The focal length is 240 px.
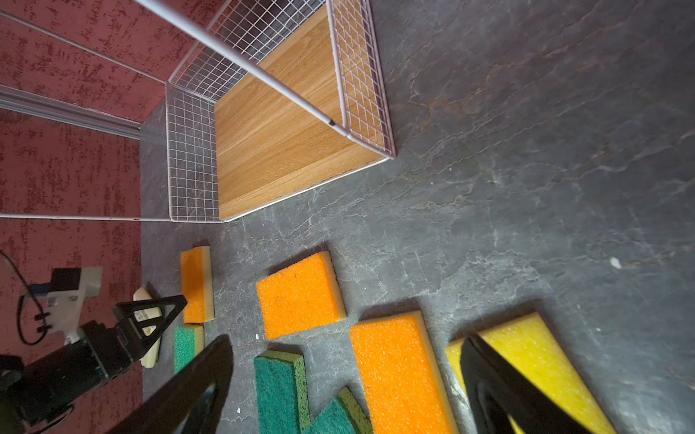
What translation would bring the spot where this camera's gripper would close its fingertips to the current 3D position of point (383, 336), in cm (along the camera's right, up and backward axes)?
(3.6, -5.2, -11.9)

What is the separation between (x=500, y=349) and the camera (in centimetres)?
16.5

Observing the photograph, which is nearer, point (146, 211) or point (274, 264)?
point (274, 264)

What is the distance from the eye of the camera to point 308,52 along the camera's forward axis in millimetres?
291

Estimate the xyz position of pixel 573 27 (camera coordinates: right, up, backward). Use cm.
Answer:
(15.6, 11.6, -16.5)

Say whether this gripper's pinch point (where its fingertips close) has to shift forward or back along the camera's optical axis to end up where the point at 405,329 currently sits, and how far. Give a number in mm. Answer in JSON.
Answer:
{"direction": "forward", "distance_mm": 109}

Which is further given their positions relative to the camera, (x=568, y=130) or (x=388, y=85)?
(x=388, y=85)

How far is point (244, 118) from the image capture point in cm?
36.0

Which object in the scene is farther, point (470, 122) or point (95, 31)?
point (95, 31)

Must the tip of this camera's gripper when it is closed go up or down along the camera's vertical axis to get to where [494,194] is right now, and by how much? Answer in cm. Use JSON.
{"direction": "up", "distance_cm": 6.2}

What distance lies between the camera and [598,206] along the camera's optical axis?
0.15 metres

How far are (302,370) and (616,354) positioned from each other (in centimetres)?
27.0

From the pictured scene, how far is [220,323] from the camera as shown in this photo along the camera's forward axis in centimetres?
40.0

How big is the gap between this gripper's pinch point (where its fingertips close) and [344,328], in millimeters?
178

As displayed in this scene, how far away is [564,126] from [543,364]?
14.6cm

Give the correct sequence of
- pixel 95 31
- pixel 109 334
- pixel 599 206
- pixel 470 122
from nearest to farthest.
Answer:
pixel 599 206, pixel 470 122, pixel 109 334, pixel 95 31

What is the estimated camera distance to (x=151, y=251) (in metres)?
0.59

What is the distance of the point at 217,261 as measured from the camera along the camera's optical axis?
1.363 feet

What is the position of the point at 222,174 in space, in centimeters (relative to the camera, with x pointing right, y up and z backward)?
(-19.3, 5.5, -38.8)

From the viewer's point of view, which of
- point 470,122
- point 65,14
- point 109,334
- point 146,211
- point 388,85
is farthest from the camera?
point 146,211

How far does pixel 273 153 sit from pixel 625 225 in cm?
32.4

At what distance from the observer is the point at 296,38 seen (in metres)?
0.30

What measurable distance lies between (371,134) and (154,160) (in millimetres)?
629

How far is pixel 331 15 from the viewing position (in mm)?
185

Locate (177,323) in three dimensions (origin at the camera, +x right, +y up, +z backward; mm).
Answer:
(-332, -211, -489)

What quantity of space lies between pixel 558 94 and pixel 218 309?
483 mm

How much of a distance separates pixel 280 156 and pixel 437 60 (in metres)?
0.20
